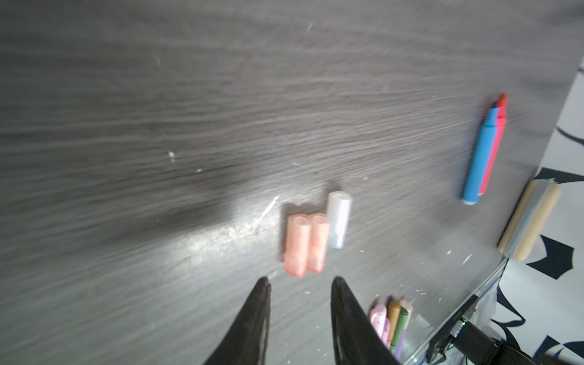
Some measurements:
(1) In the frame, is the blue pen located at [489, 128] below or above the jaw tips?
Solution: The blue pen located at [489, 128] appears above the jaw tips in the frame.
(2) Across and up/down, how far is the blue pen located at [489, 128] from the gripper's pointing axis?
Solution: Move 22.2 centimetres right and 2.7 centimetres up.
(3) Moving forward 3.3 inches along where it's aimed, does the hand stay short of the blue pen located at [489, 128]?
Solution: Yes
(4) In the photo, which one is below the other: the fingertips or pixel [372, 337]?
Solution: Pixel [372, 337] appears below the fingertips in the photo.
